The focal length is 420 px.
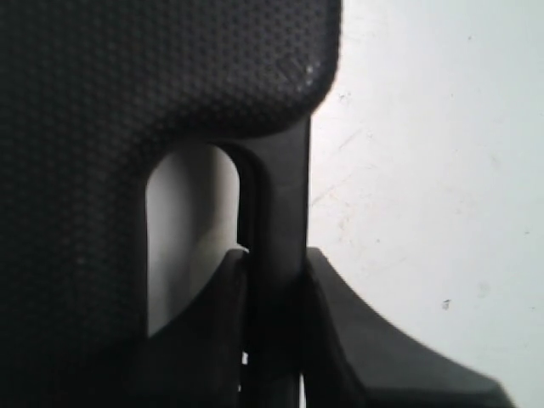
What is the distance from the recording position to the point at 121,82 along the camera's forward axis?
6.9 cm

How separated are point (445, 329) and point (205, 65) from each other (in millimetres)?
147

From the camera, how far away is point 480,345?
0.175m

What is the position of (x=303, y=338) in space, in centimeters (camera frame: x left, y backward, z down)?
(-0.8, -9.9, 3.6)

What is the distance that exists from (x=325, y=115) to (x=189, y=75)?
0.231 feet

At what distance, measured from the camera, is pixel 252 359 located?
4.01 inches

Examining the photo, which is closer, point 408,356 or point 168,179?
point 408,356

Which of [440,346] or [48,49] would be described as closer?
[48,49]

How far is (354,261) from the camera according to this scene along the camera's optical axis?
148 mm

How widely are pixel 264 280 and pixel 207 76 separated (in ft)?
0.161

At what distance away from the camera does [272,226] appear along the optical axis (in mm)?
97

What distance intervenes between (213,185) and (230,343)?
6.3 centimetres

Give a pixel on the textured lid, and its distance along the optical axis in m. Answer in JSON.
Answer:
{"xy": [127, 102], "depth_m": 0.070}

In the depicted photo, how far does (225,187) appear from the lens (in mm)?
127

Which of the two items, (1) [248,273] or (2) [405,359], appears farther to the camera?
(1) [248,273]

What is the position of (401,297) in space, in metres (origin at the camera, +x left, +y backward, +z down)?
(-0.049, -0.157, 0.042)

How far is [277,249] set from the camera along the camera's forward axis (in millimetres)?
97

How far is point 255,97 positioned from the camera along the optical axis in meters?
0.073
